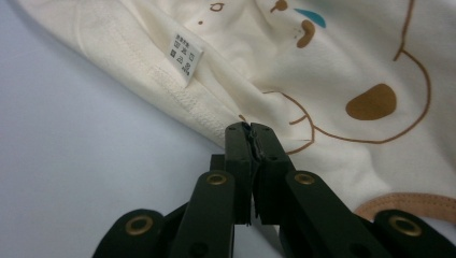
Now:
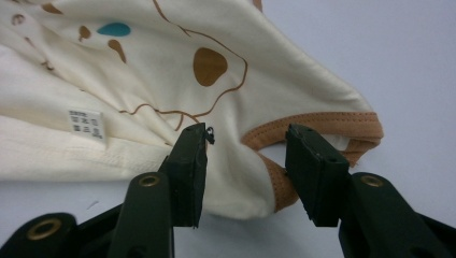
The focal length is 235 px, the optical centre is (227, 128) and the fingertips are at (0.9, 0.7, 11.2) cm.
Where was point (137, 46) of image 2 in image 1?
[325, 41]
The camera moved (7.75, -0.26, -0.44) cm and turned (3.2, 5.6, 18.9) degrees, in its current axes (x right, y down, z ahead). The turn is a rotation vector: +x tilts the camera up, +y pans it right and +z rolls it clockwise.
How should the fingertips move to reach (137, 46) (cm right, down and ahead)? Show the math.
Same point in image 1: (325, 41)
Lens distortion: small
Corrected for the turn = (325, 41) rotated by (-3.2, -5.6, -18.9) degrees = (268, 36)
Disparity in x = 268 - 137 = 131 px
Pixels from centre = 268 - 227 = 41 px
Depth = (focal length * move right - pixels from centre * move ahead) / disparity = (235 * 7.75 - 41 * (-0.44)) / 131 = (1821.25 - (-18.04)) / 131 = 1839.29 / 131 = 14.0 cm
Right of the camera = (x - centre x) * depth / focal length = (137 - 227) * 14.0 / 235 = -5.4 cm
Down from the camera = (y - centre y) * depth / focal length = (46 - 128) * 14.0 / 235 = -4.9 cm
Offset = (right, down, depth) - fingertips = (-5.4, -4.9, 14.0) - (0.9, 0.7, 11.2) = (-6.3, -5.6, 2.8) cm
Between the fingers? no
